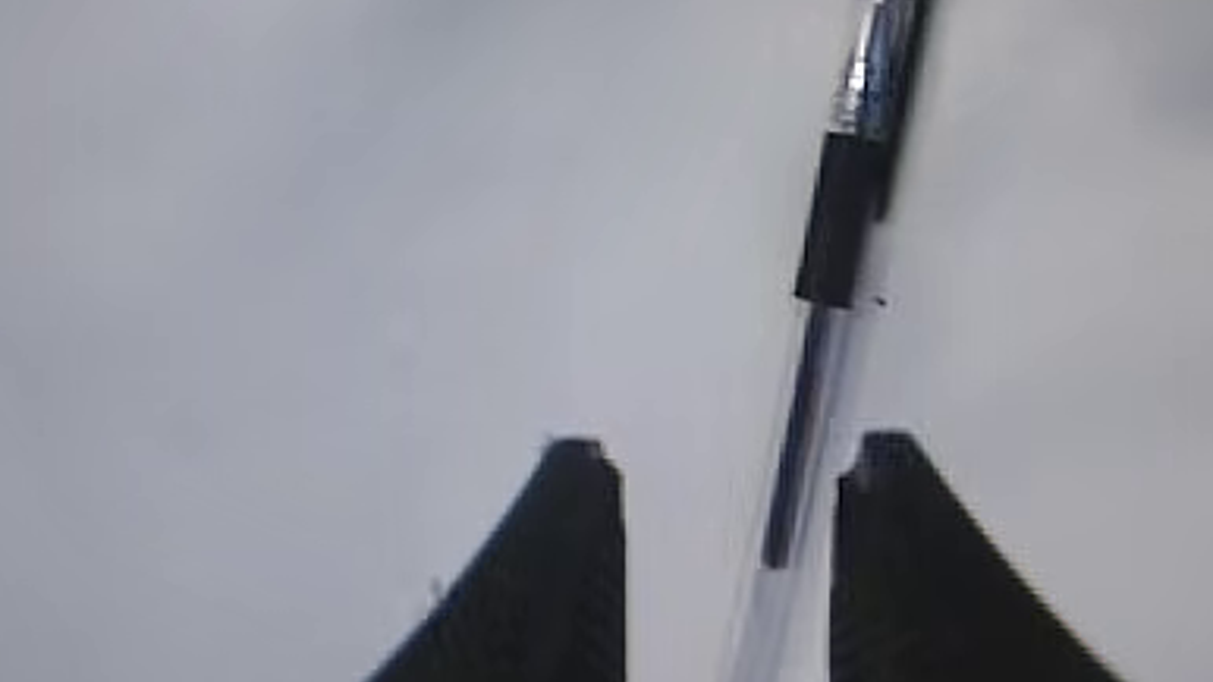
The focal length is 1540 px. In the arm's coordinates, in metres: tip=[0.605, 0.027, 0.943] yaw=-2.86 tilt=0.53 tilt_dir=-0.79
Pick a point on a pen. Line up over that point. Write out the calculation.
Pen: pixel (872, 105)
Where the gripper would land: (943, 329)
Offset right in the image ≈ -0.011 m
Offset up in the image ≈ 0.040 m
Image right, in the arm's axes = (cos(yaw), sin(yaw)) = (cos(-2.86), sin(-2.86)) = (-0.961, -0.278)
Image up, in the arm's axes = (-sin(yaw), cos(yaw)) = (0.278, -0.961)
Move = offset right × image right + offset up × image up = -0.011 × (-0.961, -0.278) + 0.040 × (0.278, -0.961) = (0.022, -0.035) m
New position = tip + move = (0.605, 0.027) + (0.022, -0.035) = (0.627, -0.008) m
Distance to move = √(0.022² + (-0.035)²) = 0.041 m
Already lined up (within 0.02 m)? 0.041 ≥ 0.02, so no
